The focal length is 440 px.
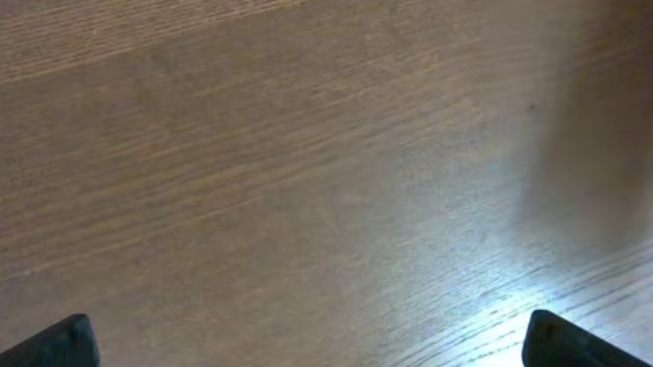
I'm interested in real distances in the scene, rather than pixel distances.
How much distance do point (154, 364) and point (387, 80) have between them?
22.3cm

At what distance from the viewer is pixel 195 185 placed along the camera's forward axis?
0.842 feet

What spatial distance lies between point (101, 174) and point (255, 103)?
0.096 m

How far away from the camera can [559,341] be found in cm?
8.4

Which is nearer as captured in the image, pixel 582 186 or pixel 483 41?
pixel 483 41

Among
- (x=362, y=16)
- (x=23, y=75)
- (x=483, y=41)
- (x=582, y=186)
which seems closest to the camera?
(x=23, y=75)

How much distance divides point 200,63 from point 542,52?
23.4 cm

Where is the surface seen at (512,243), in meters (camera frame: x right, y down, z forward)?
(0.129, 0.042, 0.312)

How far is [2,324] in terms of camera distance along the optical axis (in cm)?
23.3

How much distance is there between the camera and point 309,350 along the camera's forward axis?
277 mm

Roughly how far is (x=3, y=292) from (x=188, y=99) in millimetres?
145

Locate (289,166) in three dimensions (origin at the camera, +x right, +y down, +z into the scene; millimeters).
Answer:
(-23, -11, 270)

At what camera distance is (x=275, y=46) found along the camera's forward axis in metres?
0.266

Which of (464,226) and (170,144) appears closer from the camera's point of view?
(170,144)

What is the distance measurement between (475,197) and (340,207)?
9.6 cm

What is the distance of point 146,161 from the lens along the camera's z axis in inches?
9.82

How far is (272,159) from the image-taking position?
268mm

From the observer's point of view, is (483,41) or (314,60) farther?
(483,41)

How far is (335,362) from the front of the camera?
0.924 ft

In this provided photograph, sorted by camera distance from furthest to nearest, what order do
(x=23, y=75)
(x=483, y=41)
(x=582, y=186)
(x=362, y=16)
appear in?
1. (x=582, y=186)
2. (x=483, y=41)
3. (x=362, y=16)
4. (x=23, y=75)

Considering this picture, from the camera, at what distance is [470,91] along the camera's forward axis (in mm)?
300

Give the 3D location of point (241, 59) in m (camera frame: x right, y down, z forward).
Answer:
(-0.051, -0.074, 0.261)

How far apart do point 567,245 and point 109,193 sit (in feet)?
1.017
